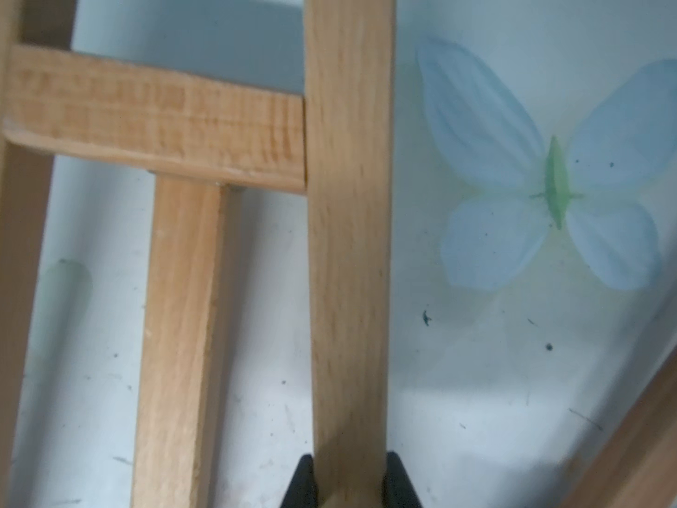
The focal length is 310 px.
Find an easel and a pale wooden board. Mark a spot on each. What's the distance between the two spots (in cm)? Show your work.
Easel: pixel (15, 103), depth ≈ 6.9 cm
Pale wooden board: pixel (89, 107), depth ≈ 7.0 cm
Difference across the image ≈ 1.6 cm
Depth difference = 7.0 - 6.9 = 0.1 cm
Distance = √(difference across the image² + depth difference²) = √(1.6² + 0.1²) = 1.6 cm
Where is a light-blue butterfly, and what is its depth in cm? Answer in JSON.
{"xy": [571, 188], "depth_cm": 12.0}
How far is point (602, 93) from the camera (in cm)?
11.9
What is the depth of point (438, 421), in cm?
12.3
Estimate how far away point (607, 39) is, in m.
0.118
